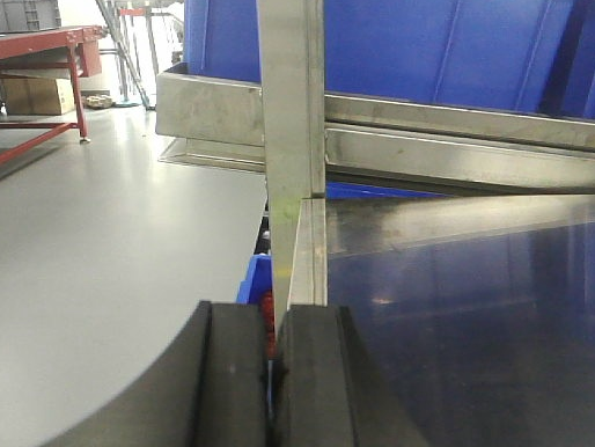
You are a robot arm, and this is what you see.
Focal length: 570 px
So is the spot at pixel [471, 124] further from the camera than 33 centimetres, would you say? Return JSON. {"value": true}
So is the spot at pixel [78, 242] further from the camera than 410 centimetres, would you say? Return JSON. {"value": false}
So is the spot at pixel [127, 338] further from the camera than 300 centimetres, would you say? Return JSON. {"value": false}
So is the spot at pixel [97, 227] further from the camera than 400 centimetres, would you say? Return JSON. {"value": false}
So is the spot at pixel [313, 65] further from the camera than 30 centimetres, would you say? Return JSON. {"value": true}
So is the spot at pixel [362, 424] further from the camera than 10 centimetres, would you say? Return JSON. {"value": false}
